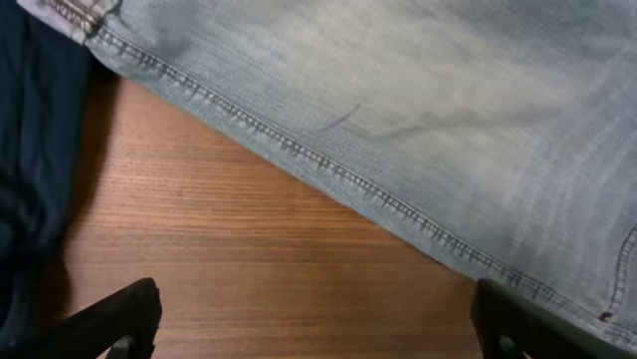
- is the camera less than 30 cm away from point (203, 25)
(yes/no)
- Yes.
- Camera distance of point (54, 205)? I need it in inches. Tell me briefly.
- From the lens, point (54, 205) is about 7.4 in away.
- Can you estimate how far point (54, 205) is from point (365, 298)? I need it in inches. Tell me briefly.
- A straight line from point (365, 298) to point (54, 205) would be 8.1 in long.
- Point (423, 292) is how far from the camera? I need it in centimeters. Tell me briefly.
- Point (423, 292) lies at roughly 23.5 cm from the camera.
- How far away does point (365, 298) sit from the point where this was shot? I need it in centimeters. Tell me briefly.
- Point (365, 298) has a depth from the camera of 22.9 cm.
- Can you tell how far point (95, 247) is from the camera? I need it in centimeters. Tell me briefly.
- Along the camera's viewing axis, point (95, 247) is 20.8 cm out.
